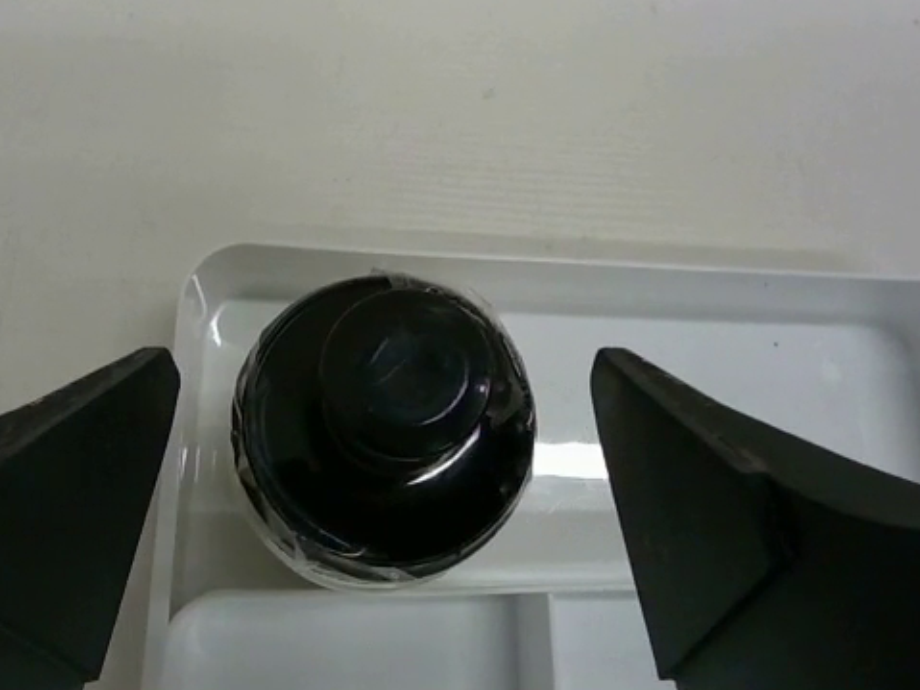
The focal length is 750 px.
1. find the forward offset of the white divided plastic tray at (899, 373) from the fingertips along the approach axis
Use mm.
About 70 mm.
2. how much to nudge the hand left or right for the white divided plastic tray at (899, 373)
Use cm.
19.2 cm to the right, roughly.
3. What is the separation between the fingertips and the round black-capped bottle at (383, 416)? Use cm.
Roughly 4.5 cm.
